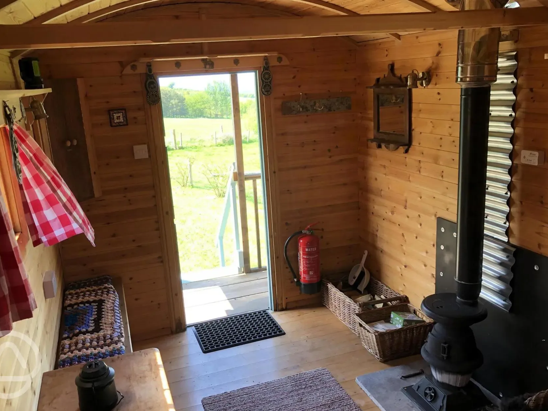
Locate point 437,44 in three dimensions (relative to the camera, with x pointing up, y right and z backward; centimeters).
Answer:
(105, 106, -316)

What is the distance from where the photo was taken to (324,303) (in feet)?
14.5

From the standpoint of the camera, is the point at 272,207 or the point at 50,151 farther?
the point at 272,207

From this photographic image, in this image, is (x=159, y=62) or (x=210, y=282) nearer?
(x=159, y=62)

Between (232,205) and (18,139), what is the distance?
3.46 meters

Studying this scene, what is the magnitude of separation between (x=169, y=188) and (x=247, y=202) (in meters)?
2.36

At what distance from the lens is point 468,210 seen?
8.86ft

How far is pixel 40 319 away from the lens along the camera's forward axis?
7.45ft

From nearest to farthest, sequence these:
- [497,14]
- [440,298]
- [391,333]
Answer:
[497,14] < [440,298] < [391,333]

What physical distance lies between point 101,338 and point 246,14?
2564 millimetres

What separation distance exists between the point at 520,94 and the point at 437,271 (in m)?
1.35

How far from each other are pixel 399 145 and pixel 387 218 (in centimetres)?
67

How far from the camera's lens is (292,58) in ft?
12.9

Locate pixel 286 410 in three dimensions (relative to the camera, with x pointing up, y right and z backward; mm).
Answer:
(-1305, 78, -3059)

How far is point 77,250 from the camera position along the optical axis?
370 cm

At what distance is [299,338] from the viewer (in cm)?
393

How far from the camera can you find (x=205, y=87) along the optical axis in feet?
16.5

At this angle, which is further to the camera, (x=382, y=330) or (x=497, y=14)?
(x=382, y=330)

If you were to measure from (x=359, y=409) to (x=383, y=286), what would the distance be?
1.32 meters

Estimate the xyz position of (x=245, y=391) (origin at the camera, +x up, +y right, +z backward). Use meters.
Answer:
(-1.27, -0.20, -3.28)

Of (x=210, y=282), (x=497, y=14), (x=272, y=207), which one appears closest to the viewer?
(x=497, y=14)

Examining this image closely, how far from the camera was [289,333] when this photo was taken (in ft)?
13.2

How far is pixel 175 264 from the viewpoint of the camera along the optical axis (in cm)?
397
